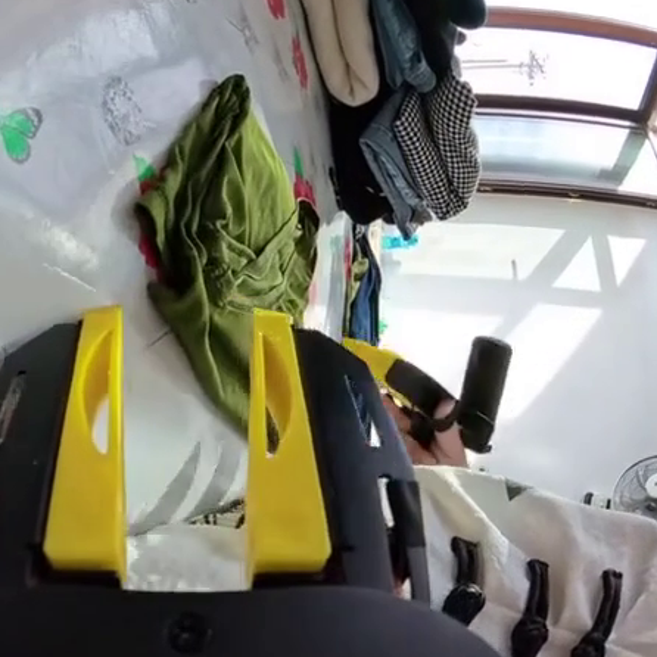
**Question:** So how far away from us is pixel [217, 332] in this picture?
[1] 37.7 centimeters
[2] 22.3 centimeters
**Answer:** [2] 22.3 centimeters

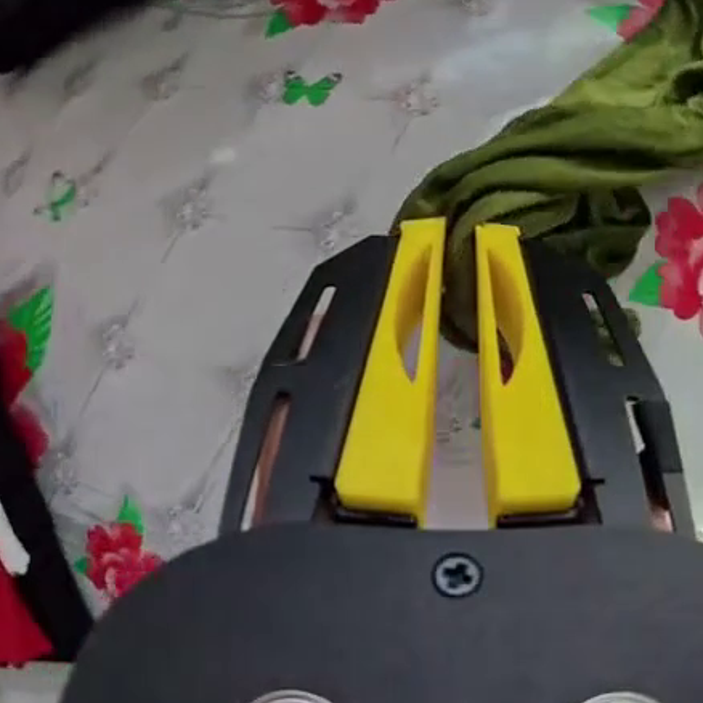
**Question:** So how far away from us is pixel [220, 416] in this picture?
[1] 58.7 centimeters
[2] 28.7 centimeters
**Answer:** [2] 28.7 centimeters

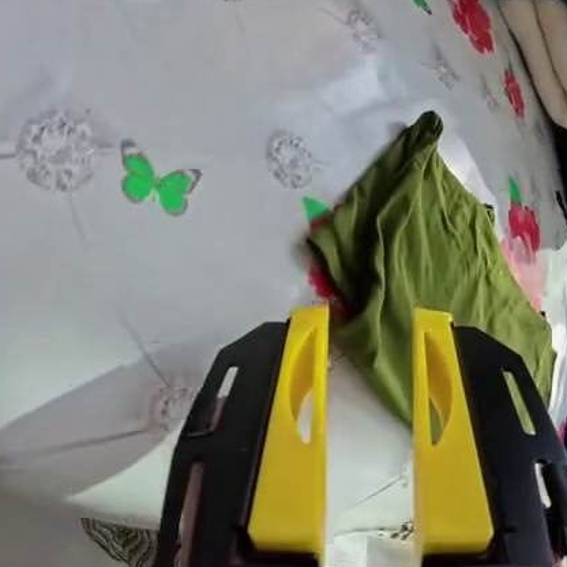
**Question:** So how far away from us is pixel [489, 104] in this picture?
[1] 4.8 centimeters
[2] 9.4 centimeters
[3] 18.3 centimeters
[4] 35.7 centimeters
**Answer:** [4] 35.7 centimeters

